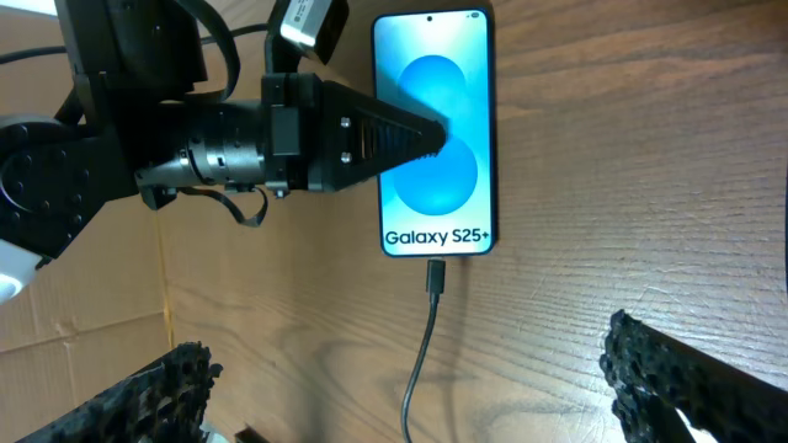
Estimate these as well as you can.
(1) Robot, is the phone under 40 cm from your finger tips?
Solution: Yep.
